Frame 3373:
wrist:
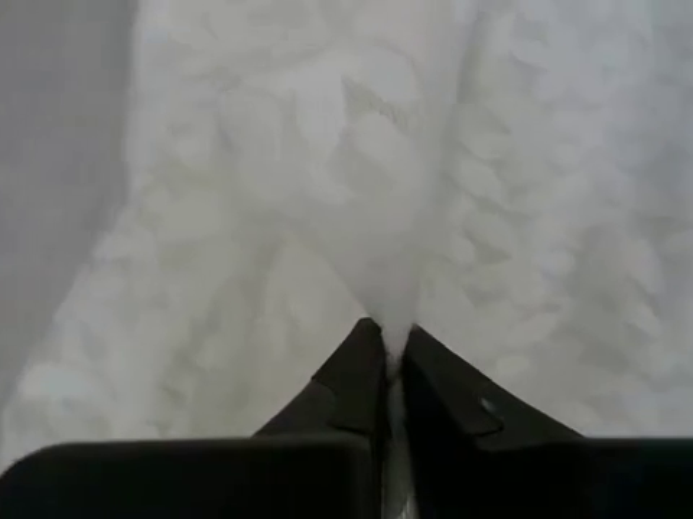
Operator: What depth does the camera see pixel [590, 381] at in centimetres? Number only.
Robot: 15.3
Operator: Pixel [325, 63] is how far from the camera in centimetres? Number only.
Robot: 16.2
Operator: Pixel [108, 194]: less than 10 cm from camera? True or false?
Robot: False
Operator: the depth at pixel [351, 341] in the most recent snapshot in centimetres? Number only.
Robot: 9.3
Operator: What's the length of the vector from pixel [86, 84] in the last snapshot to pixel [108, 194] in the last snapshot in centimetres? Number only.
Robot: 4.2
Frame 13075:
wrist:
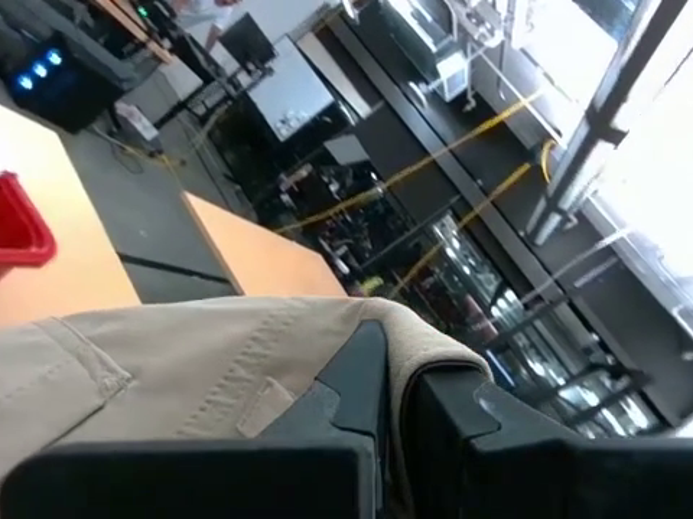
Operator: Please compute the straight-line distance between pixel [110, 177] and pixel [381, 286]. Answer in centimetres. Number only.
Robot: 244.3
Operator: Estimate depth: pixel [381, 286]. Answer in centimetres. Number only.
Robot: 439.7
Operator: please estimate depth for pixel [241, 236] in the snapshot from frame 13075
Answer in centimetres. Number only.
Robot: 202.7
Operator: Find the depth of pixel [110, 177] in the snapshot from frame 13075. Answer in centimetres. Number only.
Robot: 307.5
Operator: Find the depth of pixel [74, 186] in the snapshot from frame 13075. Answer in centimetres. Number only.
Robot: 111.7
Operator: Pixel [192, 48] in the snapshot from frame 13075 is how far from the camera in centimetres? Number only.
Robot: 324.9
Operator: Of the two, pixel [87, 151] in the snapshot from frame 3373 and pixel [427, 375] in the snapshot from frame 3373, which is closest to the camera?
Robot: pixel [427, 375] in the snapshot from frame 3373
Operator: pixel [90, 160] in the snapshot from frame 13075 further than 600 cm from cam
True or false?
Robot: False
